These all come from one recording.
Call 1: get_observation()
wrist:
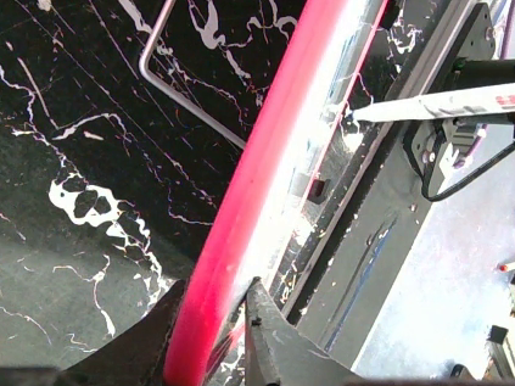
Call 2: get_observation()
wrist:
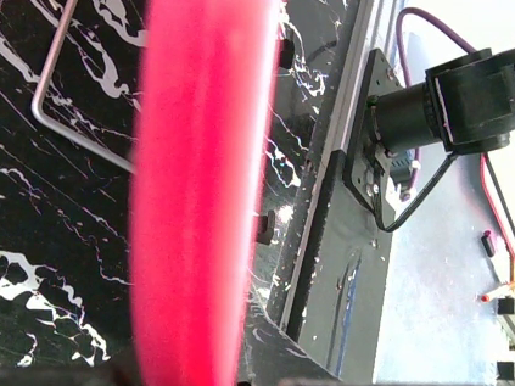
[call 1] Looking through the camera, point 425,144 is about fifty centimetres away.
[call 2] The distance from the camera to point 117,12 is twenty-nine centimetres.
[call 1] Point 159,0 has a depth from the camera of twenty-six centimetres.
